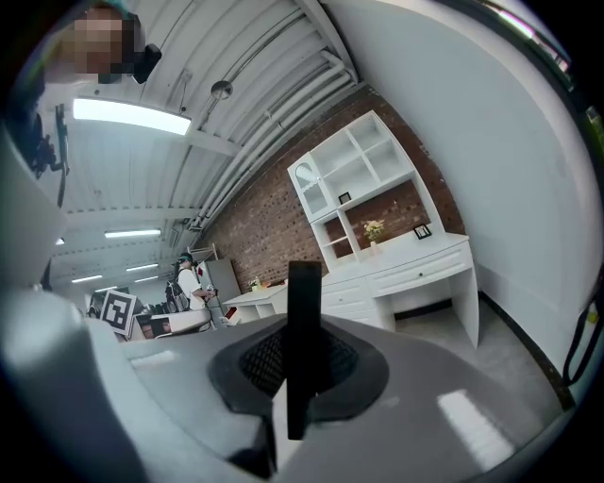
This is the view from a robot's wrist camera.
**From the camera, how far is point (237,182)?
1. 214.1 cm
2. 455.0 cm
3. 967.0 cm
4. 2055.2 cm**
1.

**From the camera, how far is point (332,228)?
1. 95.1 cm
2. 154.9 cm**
2.

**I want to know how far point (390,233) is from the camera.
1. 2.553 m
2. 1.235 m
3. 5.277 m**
2.

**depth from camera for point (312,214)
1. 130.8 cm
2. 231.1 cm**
1.

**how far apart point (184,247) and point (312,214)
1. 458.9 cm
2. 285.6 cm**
1.

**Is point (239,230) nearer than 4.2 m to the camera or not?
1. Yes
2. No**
1.

